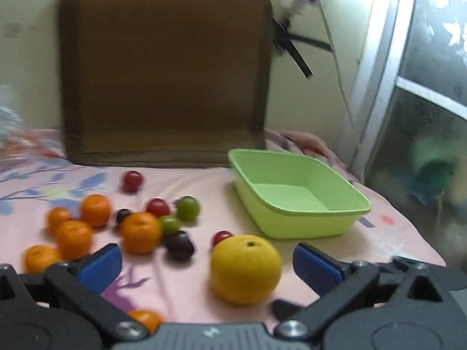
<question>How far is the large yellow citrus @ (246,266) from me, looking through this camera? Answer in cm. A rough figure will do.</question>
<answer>21 cm.</answer>
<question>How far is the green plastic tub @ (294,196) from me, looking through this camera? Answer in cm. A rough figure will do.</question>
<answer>43 cm.</answer>
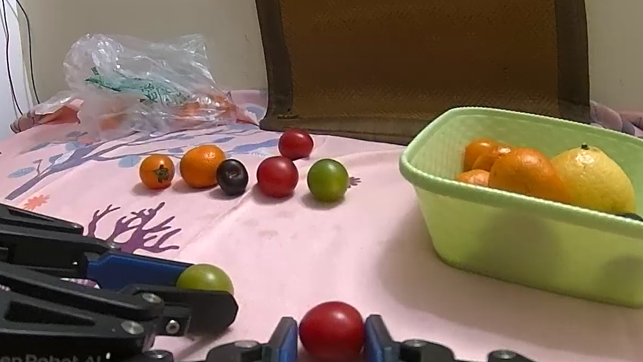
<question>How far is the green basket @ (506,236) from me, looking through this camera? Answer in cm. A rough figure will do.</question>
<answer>17 cm.</answer>
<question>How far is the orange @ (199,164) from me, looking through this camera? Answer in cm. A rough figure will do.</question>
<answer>31 cm.</answer>
